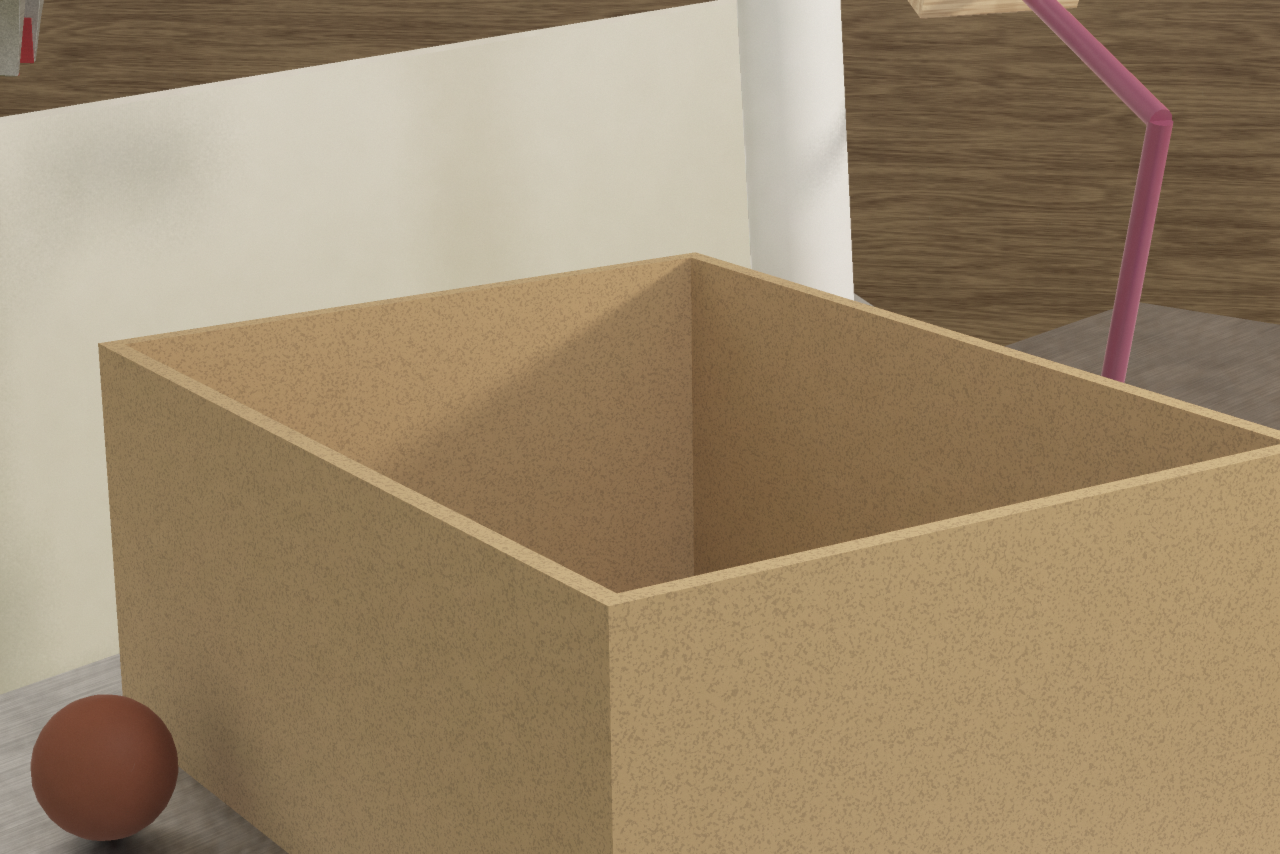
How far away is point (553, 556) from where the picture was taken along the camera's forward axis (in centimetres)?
129.4

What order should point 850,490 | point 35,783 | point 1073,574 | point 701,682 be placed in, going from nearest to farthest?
point 701,682 < point 1073,574 < point 35,783 < point 850,490

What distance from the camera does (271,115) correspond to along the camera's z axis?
5.688ft

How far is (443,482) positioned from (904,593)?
0.40m

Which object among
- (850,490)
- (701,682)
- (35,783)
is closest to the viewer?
(701,682)

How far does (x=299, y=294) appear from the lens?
1.78 m

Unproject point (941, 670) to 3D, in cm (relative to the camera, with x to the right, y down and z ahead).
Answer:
(9.9, 8.0, 90.9)

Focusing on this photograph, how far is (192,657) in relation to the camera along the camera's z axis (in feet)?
3.68

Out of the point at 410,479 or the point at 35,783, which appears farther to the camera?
the point at 410,479

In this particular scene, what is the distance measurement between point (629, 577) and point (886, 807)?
423mm

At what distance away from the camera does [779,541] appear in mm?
1273

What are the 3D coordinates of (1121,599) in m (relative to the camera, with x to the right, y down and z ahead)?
(0.165, 0.059, 0.947)

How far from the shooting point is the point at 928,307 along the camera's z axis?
3.58 m

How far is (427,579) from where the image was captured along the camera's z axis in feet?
3.05

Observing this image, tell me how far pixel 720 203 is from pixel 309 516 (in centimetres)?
112.0

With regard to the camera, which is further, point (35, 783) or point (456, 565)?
point (35, 783)

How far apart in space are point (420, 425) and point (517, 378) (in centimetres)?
5.3

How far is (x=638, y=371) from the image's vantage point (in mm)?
1296

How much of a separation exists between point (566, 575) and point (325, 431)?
0.38 m

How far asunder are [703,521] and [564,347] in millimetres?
118

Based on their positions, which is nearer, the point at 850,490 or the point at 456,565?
the point at 456,565

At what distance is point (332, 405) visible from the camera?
1212mm

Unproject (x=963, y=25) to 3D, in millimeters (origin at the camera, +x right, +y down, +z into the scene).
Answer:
(405, -503, 3468)
